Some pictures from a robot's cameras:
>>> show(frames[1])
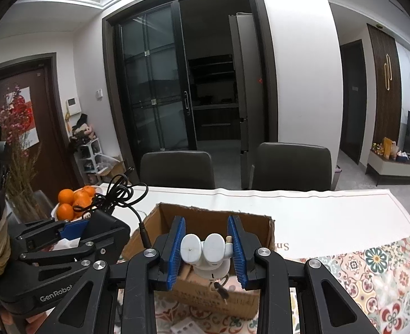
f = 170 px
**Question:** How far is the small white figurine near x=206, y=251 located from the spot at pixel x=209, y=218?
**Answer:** They're about 0.23 meters apart.

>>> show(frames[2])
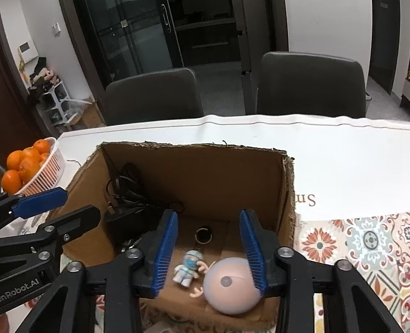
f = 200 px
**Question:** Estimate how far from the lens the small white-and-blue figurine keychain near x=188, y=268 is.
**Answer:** Estimated at 0.23 meters.

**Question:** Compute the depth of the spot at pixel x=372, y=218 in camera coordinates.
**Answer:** The depth is 0.24 meters.

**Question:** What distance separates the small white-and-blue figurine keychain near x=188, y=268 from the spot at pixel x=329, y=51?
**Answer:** Estimated: 1.33 meters.

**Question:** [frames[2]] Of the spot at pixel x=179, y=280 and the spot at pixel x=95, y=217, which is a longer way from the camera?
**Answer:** Farther: the spot at pixel x=179, y=280

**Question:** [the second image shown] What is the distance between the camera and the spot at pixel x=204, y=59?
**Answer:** It's 2.94 meters away.

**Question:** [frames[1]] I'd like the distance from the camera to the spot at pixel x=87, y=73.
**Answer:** 1.39 meters.

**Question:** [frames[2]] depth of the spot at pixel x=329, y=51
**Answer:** Depth: 0.92 meters.

